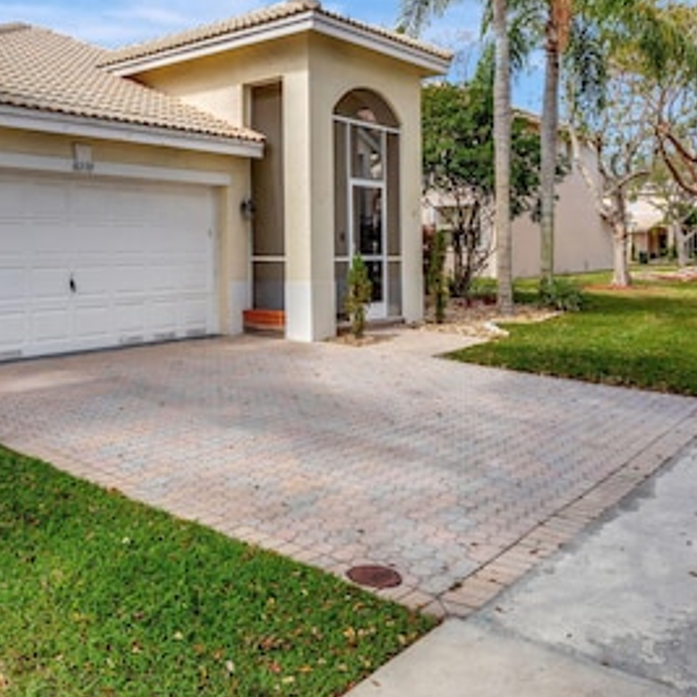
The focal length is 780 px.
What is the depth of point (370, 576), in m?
4.250
